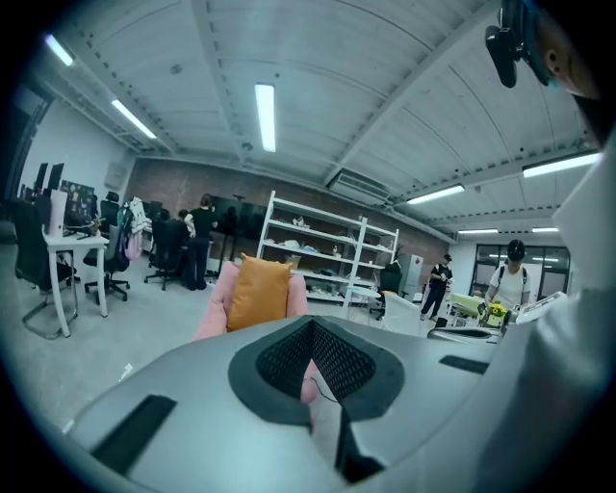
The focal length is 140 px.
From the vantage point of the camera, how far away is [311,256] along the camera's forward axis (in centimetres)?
337.6

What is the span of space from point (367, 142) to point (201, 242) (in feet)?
10.06

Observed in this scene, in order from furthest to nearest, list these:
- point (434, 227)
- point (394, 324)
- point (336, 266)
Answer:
point (434, 227) → point (336, 266) → point (394, 324)

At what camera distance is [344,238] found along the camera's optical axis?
2943 millimetres

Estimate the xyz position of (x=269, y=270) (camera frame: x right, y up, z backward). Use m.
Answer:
(-0.261, -0.173, -0.917)

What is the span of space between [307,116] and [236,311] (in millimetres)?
2401

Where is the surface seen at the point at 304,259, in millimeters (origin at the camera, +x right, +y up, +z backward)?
(-130, -372, -3342)

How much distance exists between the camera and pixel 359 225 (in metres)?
3.09

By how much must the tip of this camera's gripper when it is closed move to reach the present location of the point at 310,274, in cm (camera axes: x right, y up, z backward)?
(-0.5, -56.3, -269.3)

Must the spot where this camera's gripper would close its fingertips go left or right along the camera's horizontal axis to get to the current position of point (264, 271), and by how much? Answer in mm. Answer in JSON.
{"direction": "left", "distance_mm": 303}

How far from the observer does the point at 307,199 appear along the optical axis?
3.39m

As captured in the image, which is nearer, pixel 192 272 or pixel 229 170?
pixel 192 272

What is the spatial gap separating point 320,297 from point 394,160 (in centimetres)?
291.7

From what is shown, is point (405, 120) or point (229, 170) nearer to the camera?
point (405, 120)

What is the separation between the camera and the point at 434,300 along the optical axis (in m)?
2.77

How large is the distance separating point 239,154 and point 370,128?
8.265ft

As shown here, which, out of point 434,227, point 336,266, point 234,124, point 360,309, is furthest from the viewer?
point 434,227

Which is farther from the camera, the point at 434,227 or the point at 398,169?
the point at 434,227

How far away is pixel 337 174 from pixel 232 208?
227.8 centimetres

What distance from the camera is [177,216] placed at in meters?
2.71

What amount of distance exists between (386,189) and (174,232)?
4.21 meters

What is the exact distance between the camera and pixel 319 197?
11.334 ft

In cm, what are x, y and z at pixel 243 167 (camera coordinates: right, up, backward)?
(-154.1, 178.1, -299.5)

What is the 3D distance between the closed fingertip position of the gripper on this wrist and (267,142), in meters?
2.42

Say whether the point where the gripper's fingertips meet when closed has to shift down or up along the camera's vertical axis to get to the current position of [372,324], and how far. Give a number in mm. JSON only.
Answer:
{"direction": "down", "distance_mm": 1381}

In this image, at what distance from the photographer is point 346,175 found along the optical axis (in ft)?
8.94
